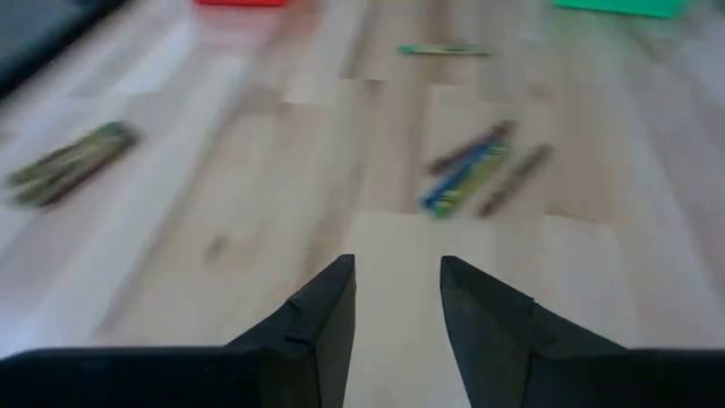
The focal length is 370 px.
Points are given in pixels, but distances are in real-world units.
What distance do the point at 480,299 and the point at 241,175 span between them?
0.241m

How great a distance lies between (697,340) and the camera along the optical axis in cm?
19.5

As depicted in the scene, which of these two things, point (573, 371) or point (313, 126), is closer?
point (573, 371)

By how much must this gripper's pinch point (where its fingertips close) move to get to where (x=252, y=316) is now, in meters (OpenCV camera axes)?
(-0.076, 0.044, 0.103)

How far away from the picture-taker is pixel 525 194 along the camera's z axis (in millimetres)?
259

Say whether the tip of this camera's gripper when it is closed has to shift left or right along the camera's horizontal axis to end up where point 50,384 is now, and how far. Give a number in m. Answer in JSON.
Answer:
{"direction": "left", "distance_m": 0.041}

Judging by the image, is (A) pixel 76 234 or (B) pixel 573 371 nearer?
(B) pixel 573 371

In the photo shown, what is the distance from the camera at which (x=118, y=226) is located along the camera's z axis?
255mm

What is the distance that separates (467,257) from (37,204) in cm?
31.1

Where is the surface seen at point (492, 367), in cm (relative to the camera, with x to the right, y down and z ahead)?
(2.5, 3.2, 7.2)

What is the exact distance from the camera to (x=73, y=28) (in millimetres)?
413

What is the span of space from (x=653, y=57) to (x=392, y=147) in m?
0.286

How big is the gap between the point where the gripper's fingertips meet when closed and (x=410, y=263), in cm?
12.3

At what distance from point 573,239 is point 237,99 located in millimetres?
300

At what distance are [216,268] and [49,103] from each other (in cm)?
27.3

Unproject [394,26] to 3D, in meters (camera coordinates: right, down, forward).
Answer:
(0.033, -0.203, 0.411)

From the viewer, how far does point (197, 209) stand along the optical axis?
0.860 feet

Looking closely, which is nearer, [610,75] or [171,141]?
[171,141]

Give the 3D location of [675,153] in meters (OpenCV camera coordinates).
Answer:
(0.237, -0.041, 0.278)

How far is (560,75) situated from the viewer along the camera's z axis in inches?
13.51

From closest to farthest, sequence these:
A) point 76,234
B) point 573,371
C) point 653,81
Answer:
point 573,371
point 76,234
point 653,81

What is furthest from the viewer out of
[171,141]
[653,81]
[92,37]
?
[92,37]

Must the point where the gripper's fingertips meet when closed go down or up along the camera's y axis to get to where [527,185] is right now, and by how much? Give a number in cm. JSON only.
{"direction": "up", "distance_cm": 3.5}

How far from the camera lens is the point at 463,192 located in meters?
0.257

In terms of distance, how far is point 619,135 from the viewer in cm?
29.2

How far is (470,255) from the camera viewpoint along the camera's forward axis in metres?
0.232

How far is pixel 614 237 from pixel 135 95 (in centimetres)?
41.8
